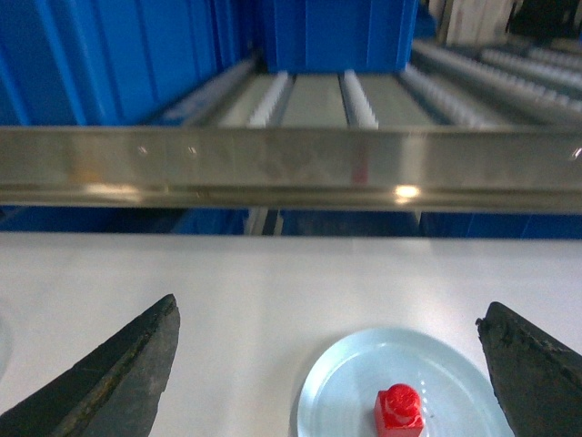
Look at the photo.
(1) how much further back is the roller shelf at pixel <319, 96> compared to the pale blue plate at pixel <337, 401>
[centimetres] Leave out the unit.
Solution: 41.2
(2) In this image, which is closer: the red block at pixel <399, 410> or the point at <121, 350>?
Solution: point at <121, 350>
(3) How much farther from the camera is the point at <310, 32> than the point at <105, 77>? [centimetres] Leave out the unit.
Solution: 37.7
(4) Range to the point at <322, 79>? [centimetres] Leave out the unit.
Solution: 82.7
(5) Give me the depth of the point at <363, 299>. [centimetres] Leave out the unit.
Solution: 43.8
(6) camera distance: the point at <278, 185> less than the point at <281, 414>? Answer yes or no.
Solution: No.
